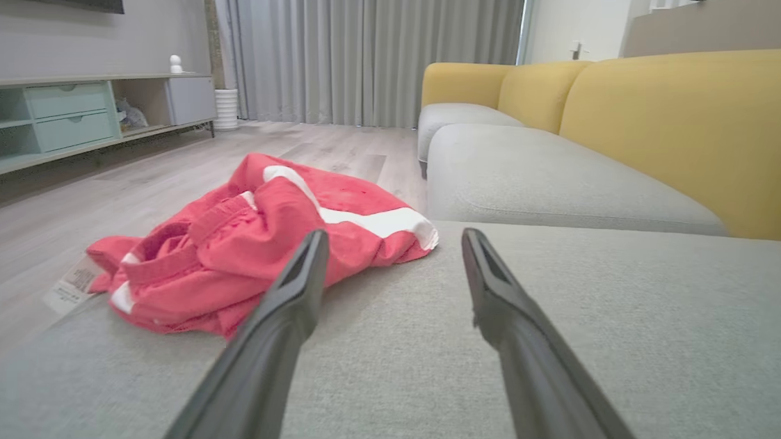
Q1. Estimate the pale tag's real width, not how big it looks in the image. Measure in millimetres. Tell me briefly.
A1. The real width of the pale tag is roughly 29 millimetres.

Q2. Give me the depth of the pale tag. Measure in millimetres. Tell me briefly.
A2. The distance between the lens and the pale tag is 302 millimetres.

